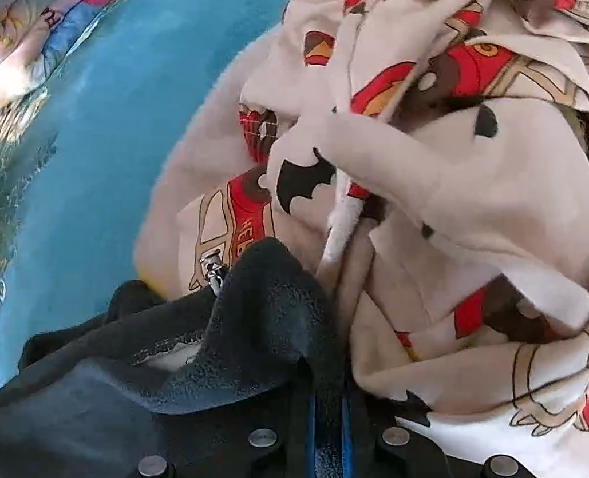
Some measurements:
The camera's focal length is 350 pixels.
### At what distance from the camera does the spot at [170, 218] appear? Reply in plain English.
From where the picture was taken, the spot at [170, 218] is about 20.6 centimeters away.

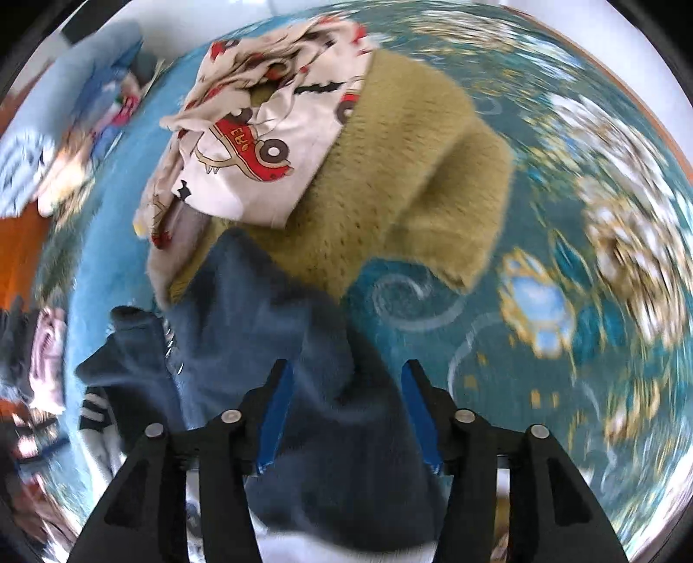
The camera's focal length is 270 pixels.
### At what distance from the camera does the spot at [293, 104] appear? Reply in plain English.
From where the picture was taken, the spot at [293, 104] is about 18.8 centimeters away.

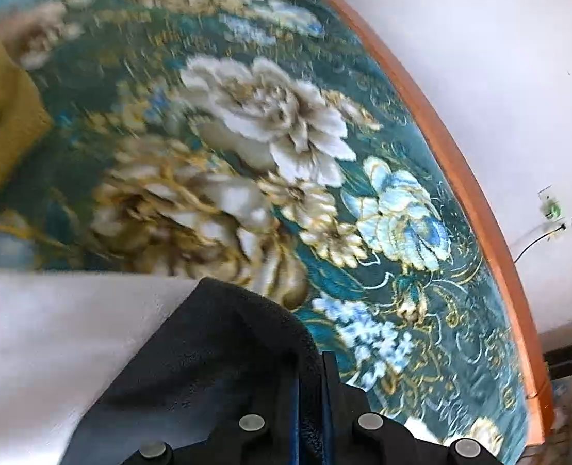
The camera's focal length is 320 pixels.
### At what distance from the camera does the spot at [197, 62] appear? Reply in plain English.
From where the picture was taken, the spot at [197, 62] is about 46.3 centimeters away.

